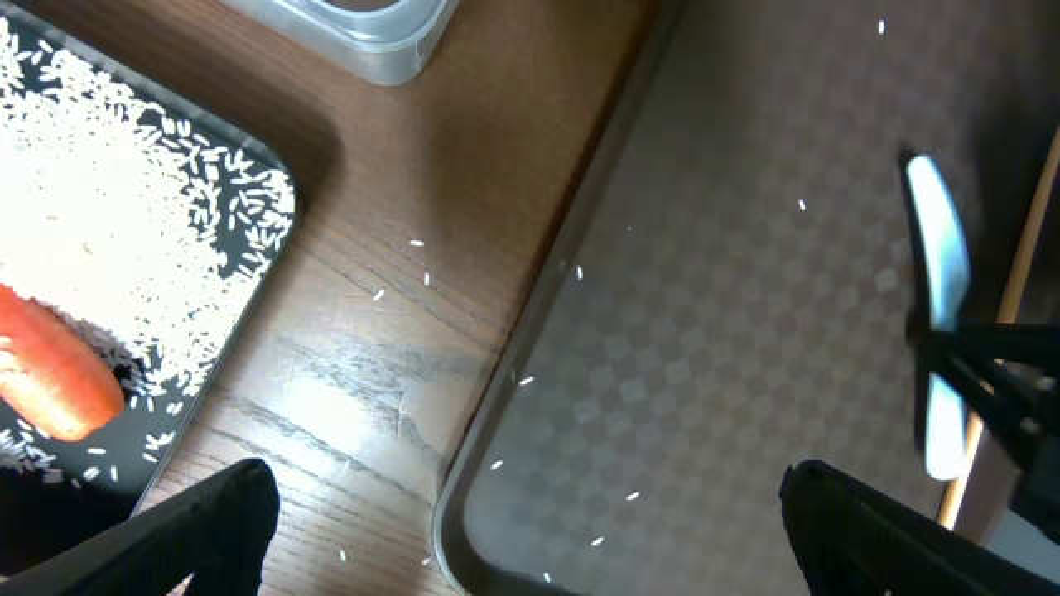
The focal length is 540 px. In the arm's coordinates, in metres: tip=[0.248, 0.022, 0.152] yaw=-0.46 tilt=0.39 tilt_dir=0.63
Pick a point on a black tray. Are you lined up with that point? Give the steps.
Black tray: at (57, 514)
Spot straight below the gripper: (466, 333)
Offset right in the picture ≈ -0.173 m
Offset up in the picture ≈ -0.076 m
Picture right, in the arm's axes = (cos(yaw), sin(yaw)) = (cos(-0.46), sin(-0.46)) = (0.896, -0.444)
Picture up, in the arm's axes = (-sin(yaw), cos(yaw)) = (0.444, 0.896)
Move = offset right · picture right + offset up · picture up = -0.173 · (0.896, -0.444) + (-0.076) · (0.444, 0.896) = (-0.189, 0.009) m
Target = tip + move = (0.248, 0.022) + (-0.189, 0.009) = (0.059, 0.031) m
Distance to move = √((-0.189)² + 0.009²) = 0.189 m
Lined up (within 0.02 m)? 0.189 ≥ 0.02, so no
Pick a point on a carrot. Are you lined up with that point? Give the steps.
Carrot: at (60, 389)
Spot straight below the gripper: (466, 333)
Offset right in the picture ≈ -0.158 m
Offset up in the picture ≈ -0.017 m
Picture right, in the arm's axes = (cos(yaw), sin(yaw)) = (cos(-0.46), sin(-0.46)) = (0.896, -0.444)
Picture up, in the arm's axes = (-sin(yaw), cos(yaw)) = (0.444, 0.896)
Move = offset right · picture right + offset up · picture up = -0.158 · (0.896, -0.444) + (-0.017) · (0.444, 0.896) = (-0.149, 0.055) m
Target = tip + move = (0.248, 0.022) + (-0.149, 0.055) = (0.099, 0.077) m
Distance to move = √((-0.149)² + 0.055²) = 0.159 m
Lined up (within 0.02 m)? 0.159 ≥ 0.02, so no
